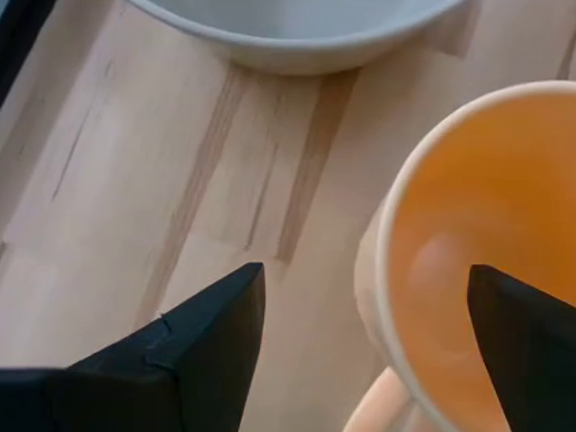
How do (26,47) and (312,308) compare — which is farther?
(26,47)

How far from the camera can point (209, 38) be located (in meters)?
0.133

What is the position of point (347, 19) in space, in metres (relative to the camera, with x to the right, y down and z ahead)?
(0.028, -0.090, 0.200)

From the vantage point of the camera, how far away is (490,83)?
7.47 inches

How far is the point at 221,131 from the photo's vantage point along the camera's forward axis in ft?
0.637

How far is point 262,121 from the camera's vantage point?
19.4cm

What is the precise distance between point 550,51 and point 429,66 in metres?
0.058

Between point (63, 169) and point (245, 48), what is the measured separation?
0.349ft

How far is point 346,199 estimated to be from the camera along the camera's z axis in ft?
0.607

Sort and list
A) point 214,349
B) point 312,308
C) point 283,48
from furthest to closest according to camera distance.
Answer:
point 312,308
point 283,48
point 214,349

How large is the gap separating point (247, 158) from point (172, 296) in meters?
0.064

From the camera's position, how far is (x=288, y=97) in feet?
0.640

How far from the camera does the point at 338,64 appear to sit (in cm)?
16.8

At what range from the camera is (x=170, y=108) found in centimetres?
19.8

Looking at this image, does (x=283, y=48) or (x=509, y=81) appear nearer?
(x=283, y=48)

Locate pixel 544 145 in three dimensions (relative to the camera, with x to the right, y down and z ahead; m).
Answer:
(0.072, -0.020, 0.116)

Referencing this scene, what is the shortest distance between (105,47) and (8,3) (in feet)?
0.128

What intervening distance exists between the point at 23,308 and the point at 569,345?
0.192 meters

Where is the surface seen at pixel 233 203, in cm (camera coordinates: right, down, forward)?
(-2.2, -0.5, 18.8)

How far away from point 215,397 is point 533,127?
0.099 m

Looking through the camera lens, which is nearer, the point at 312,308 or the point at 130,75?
the point at 312,308

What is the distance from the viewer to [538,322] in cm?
7.4

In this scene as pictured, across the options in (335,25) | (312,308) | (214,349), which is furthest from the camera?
(335,25)
